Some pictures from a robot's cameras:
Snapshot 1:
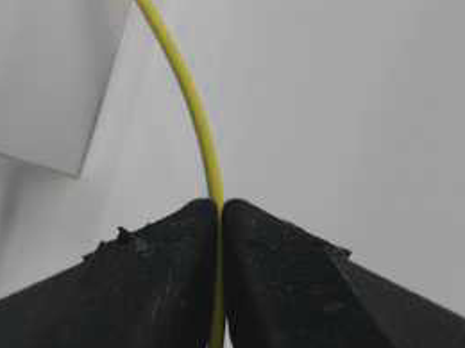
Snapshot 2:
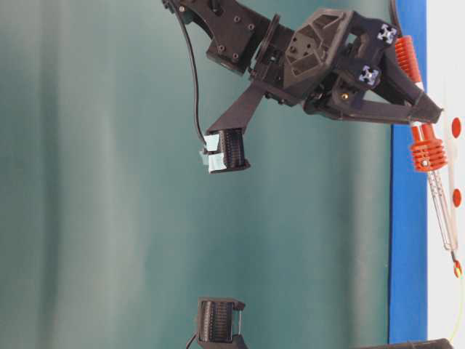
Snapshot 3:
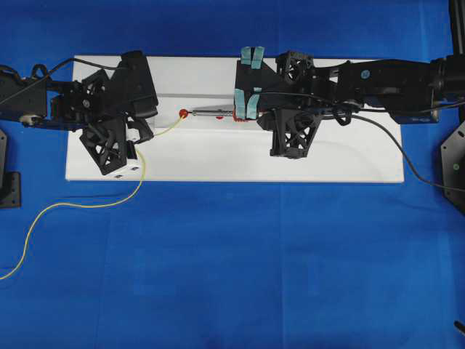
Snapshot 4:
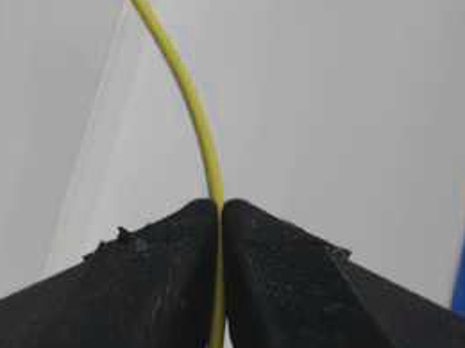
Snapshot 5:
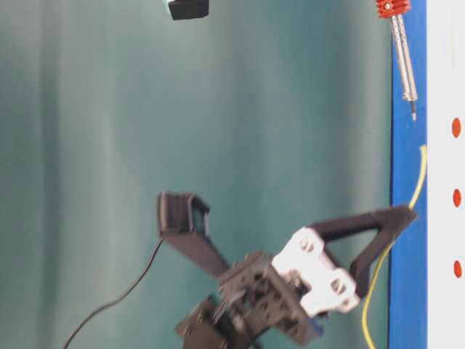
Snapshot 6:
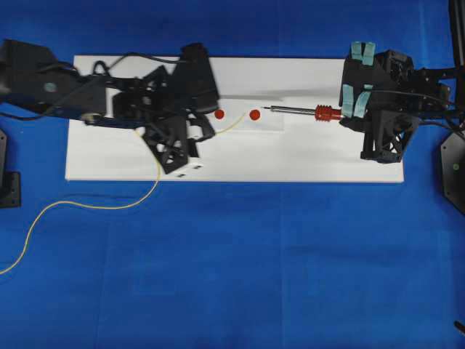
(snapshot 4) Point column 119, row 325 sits 3.7 inches from the camera.
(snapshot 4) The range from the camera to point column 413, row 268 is 9.8 inches.
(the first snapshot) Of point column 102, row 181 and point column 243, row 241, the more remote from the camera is point column 102, row 181.
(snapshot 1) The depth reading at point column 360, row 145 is 8.7 inches.
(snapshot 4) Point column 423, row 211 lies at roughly 9.9 inches from the camera.
